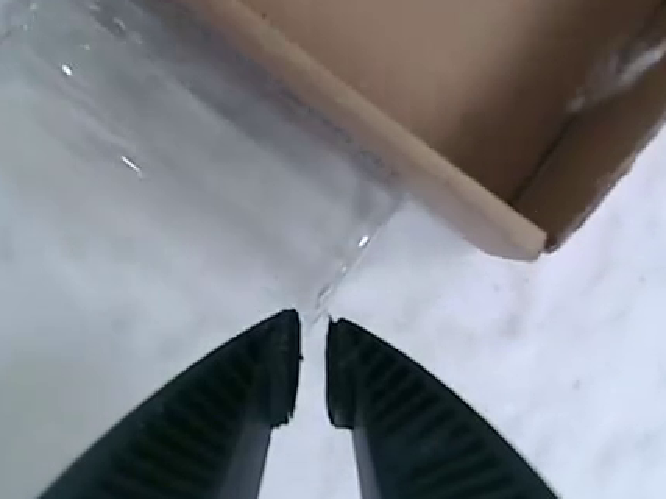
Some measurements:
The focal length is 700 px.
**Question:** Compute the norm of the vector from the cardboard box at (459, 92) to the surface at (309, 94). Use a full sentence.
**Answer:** Taking depth into account, the cardboard box at (459, 92) and the surface at (309, 94) are 5.5 centimeters apart.

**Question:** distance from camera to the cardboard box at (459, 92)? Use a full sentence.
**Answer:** From the lens, the cardboard box at (459, 92) is about 19.2 centimeters away.

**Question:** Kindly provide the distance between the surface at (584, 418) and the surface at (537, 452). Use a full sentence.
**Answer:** The surface at (537, 452) lies at a distance from the surface at (584, 418) of about 1.6 centimeters.

